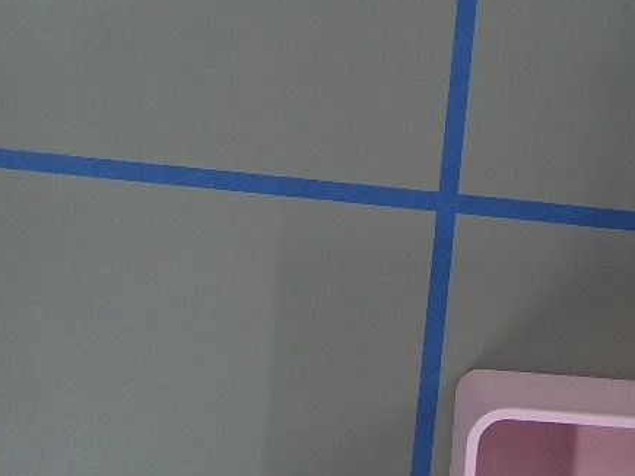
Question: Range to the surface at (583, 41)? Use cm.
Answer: 33.4 cm.

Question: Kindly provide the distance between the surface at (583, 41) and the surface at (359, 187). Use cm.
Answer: 13.6 cm.

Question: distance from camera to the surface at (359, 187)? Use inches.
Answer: 13.6 in.

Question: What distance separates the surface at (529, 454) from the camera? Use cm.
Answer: 34.3 cm.

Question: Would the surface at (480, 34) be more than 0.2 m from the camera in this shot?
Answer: Yes.

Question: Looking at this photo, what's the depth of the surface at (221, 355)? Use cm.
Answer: 35.5 cm.

